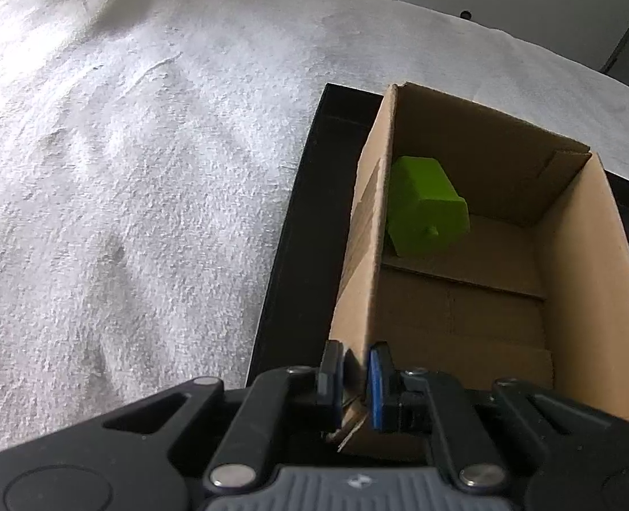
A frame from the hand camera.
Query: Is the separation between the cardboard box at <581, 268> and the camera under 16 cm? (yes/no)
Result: No.
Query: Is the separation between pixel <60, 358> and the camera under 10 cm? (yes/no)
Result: No.
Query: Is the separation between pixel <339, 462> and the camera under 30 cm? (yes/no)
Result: Yes.
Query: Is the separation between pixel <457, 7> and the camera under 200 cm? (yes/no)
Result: Yes.
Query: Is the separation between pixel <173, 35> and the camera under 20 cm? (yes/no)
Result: No.
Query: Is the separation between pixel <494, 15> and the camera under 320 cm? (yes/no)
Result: Yes.
